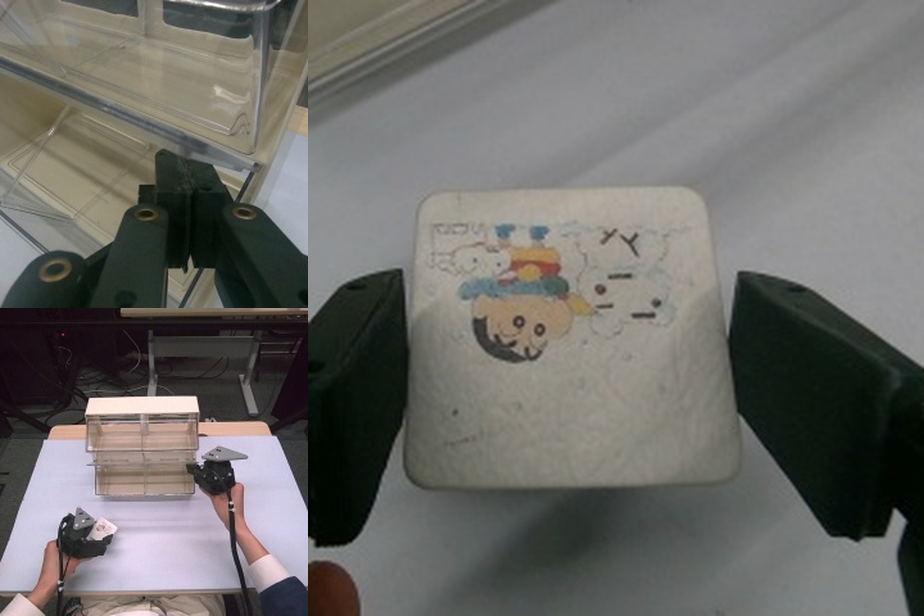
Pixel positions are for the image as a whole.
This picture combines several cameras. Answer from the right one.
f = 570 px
Query: Range to the card at (572, 348)? Roughly is fine. Write numbers in words.
Result: nine centimetres
Query: Range to point (893, 395)? Roughly is fine. Write numbers in words.
Result: seven centimetres
Query: Range to point (674, 432)? Roughly is fine. Write numbers in words.
Result: nine centimetres
Query: Range to point (562, 288)? Roughly is fine. Write numbers in words.
Result: nine centimetres
Query: Range to point (651, 257)? Roughly is fine. Write numbers in words.
Result: ten centimetres
Query: Range to point (578, 467)? Roughly is fine. Write numbers in words.
Result: nine centimetres
Query: Tell me the distance from the camera to point (790, 262). Roughly is fine. Write numbers in words.
Result: fifteen centimetres
